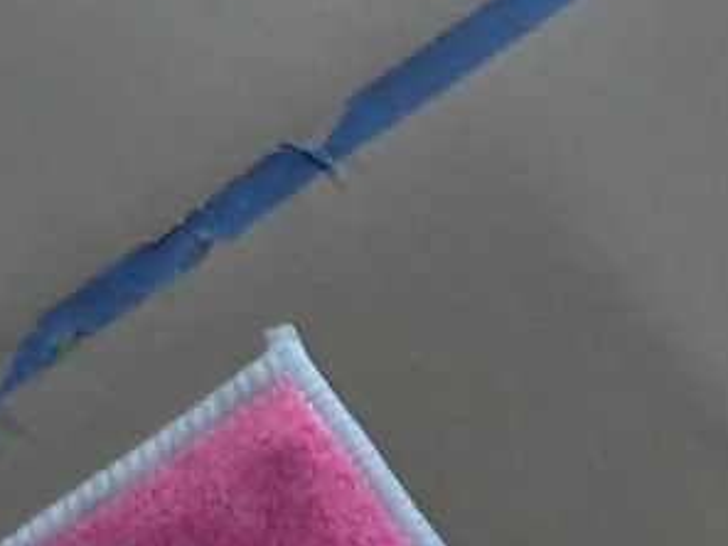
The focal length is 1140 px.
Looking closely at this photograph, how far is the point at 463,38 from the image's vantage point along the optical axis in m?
0.235

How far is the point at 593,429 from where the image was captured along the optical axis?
0.228m

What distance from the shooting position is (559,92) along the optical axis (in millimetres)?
232

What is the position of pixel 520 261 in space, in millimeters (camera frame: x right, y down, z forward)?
(31, -2, 231)

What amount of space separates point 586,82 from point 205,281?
88 mm

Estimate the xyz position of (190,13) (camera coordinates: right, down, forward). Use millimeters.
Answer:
(-38, -57, 243)

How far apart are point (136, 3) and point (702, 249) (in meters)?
0.128

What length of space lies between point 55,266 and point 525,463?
0.106m

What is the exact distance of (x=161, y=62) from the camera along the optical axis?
0.243 m

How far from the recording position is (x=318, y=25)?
0.239 meters

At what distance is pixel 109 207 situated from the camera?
242mm

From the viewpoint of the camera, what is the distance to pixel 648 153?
0.754 feet

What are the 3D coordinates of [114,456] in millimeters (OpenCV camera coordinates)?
(-52, 38, 238)

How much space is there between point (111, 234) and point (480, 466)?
0.090 m

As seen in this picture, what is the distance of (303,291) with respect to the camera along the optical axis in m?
0.236

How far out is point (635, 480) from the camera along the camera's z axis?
227 mm

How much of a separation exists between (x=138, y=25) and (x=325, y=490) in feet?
0.350
